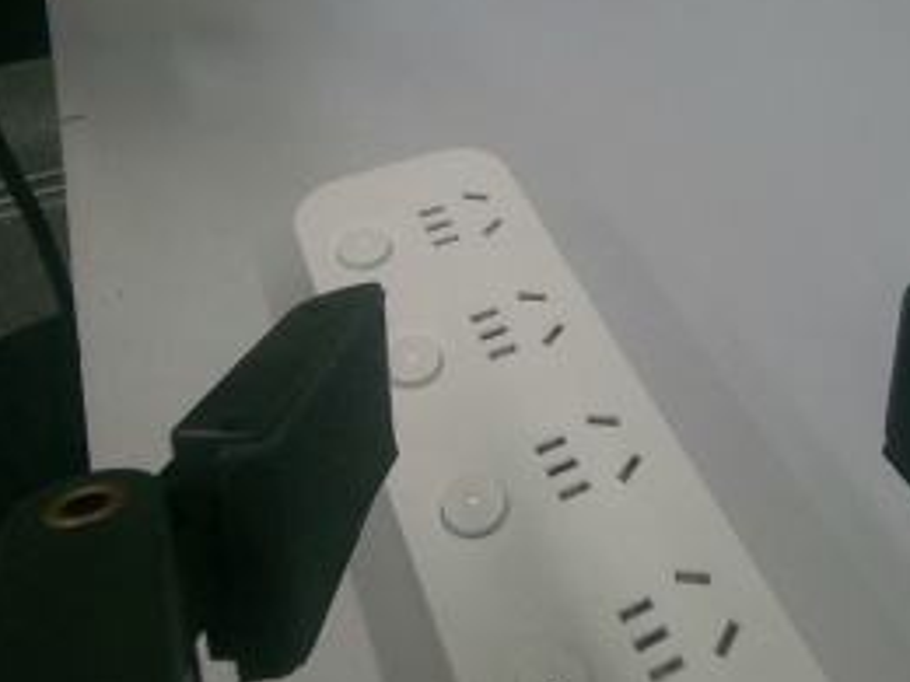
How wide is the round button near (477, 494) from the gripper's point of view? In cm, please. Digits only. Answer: 1.4
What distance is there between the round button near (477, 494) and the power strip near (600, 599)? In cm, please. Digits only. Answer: 3.5
